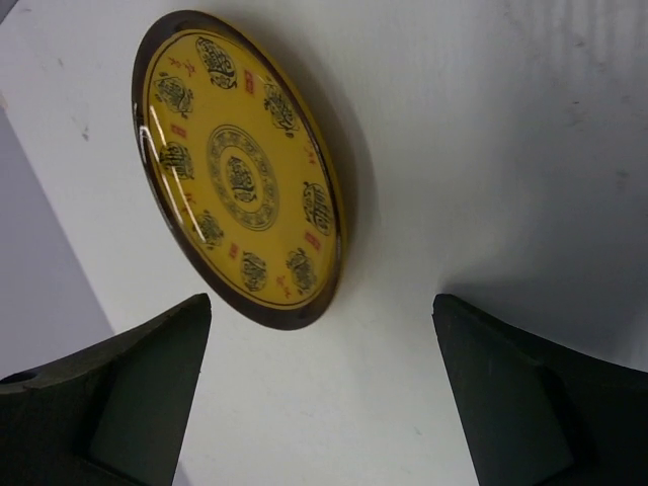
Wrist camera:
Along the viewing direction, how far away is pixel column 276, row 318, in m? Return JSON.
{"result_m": 0.214}
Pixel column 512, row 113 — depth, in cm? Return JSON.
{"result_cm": 11.1}
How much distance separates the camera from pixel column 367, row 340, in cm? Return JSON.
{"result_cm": 19.2}
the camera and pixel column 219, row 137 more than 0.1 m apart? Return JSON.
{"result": true}
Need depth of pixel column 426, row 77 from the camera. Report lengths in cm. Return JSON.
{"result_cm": 12.4}
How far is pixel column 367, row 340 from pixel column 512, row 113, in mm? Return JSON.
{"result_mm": 121}
